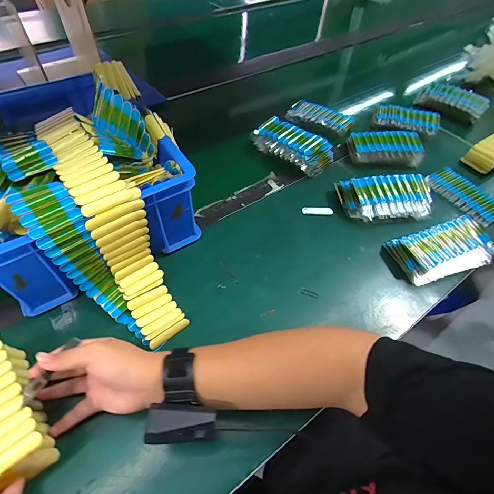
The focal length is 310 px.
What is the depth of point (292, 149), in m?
0.67
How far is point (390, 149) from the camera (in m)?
0.70
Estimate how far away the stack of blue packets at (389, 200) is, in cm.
61.4
